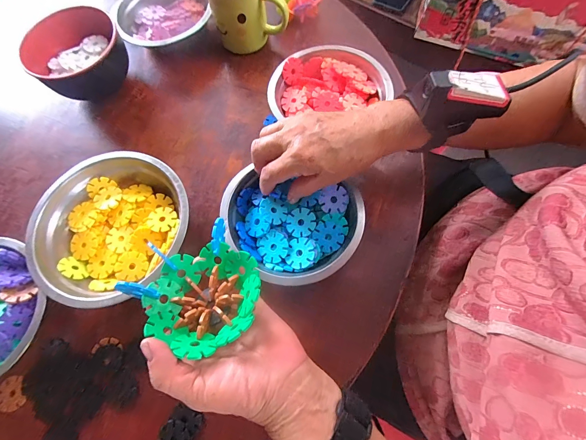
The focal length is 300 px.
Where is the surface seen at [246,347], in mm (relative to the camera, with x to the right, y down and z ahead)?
(-36, 98, 233)

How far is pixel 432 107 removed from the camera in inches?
9.37

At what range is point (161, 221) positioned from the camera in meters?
0.34

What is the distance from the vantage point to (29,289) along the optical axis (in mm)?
301

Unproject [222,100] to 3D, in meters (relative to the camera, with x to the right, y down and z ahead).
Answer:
(-0.099, -0.167, 0.422)

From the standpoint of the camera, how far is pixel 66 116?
0.42 m

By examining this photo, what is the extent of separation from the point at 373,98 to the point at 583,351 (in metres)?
0.31

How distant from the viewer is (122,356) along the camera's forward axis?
0.31 meters

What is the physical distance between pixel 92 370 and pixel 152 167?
0.716 feet

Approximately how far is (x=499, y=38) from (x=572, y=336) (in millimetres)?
670

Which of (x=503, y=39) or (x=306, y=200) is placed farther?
(x=503, y=39)

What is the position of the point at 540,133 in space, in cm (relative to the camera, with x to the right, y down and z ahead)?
(25.6, -8.9, 31.2)

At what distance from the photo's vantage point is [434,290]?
32.0 cm

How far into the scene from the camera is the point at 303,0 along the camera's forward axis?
0.44 meters

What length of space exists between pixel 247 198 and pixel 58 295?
205 millimetres

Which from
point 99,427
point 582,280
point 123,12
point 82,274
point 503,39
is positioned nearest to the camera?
point 582,280

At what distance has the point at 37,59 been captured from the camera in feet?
1.31

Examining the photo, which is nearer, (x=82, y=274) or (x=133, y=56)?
(x=82, y=274)

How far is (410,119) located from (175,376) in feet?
0.90

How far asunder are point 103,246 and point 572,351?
41.6 centimetres

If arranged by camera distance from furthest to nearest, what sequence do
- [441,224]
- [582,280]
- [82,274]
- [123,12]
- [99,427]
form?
[123,12] > [441,224] > [82,274] > [99,427] > [582,280]

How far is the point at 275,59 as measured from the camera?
1.457 ft

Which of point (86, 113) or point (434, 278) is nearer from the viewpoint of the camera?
point (434, 278)
